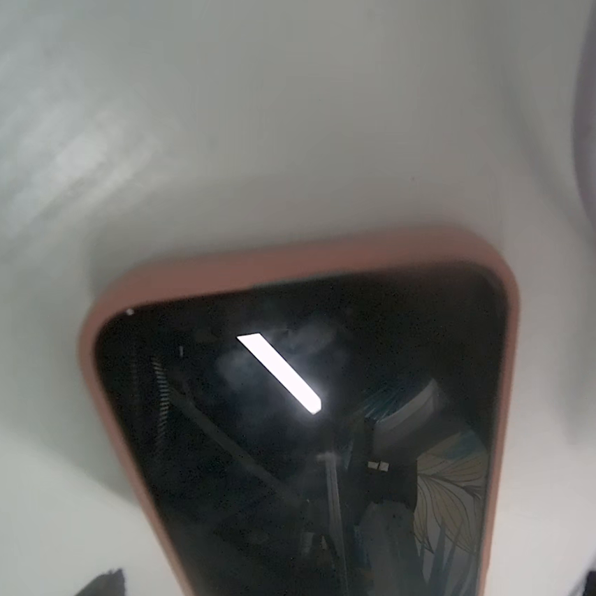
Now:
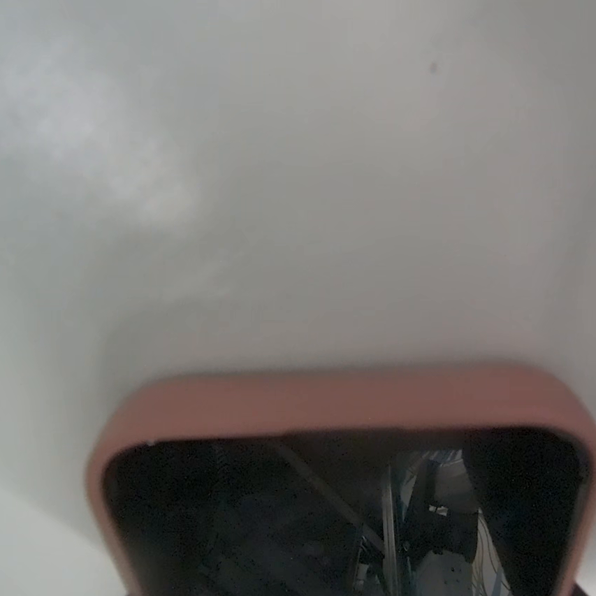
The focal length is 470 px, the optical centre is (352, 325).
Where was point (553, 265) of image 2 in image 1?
out of view
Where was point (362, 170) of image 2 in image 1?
out of view
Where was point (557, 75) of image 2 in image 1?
out of view
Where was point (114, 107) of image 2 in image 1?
out of view
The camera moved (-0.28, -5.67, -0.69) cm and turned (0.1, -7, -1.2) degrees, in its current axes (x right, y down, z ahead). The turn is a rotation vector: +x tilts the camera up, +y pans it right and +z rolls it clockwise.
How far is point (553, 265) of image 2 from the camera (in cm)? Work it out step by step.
In image 1: out of view, so can't triangulate
Estimated depth ≈ 5.9 cm
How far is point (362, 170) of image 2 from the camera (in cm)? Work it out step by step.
In image 1: out of view, so can't triangulate
Estimated depth ≈ 5.2 cm
